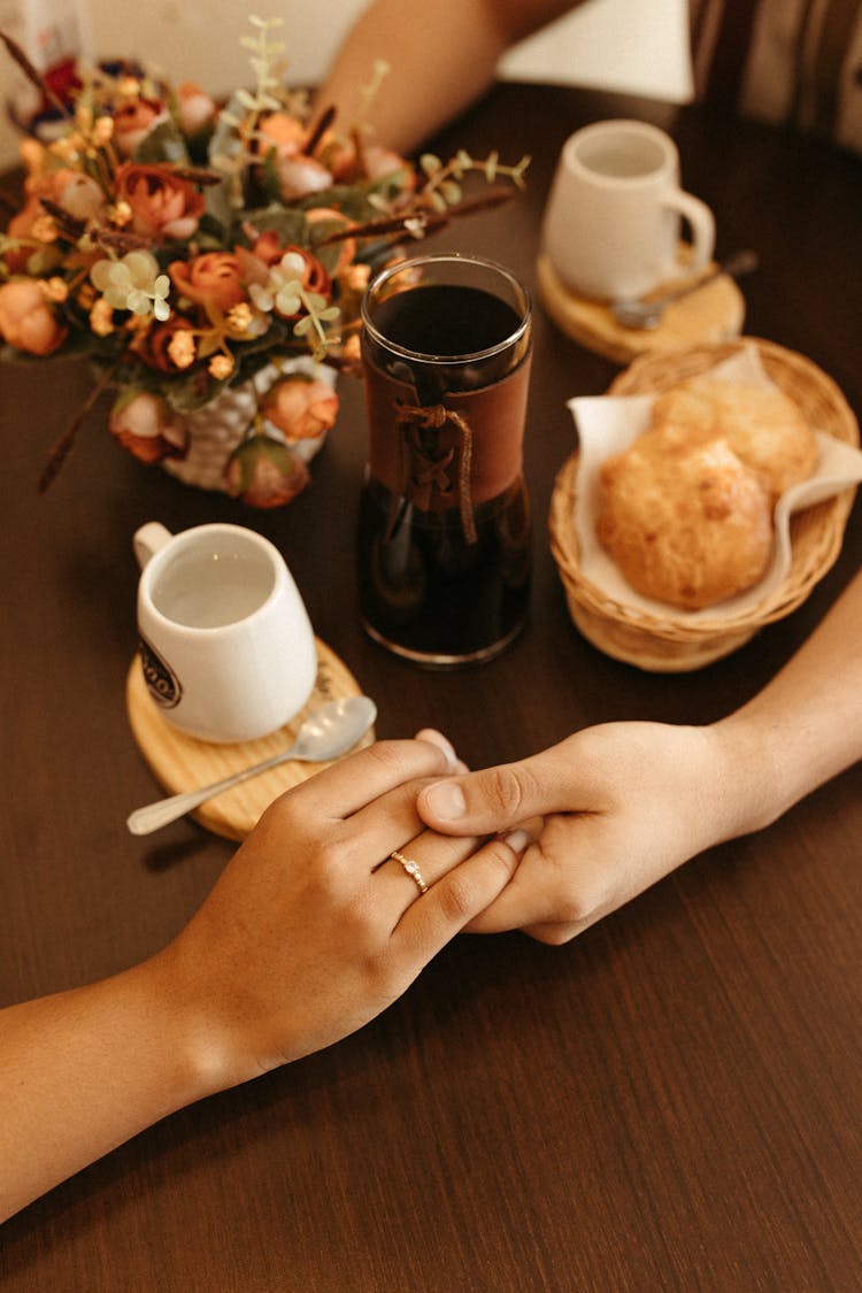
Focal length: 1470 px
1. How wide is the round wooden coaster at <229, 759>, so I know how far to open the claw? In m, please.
~0.093m
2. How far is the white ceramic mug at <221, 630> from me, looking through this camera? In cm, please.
~55.4cm
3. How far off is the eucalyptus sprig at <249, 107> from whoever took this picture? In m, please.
~0.614m
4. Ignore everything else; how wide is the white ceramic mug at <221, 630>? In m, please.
~0.068m
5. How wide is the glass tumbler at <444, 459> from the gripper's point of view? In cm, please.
~6.1cm
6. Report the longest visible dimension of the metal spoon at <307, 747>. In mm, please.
~115mm
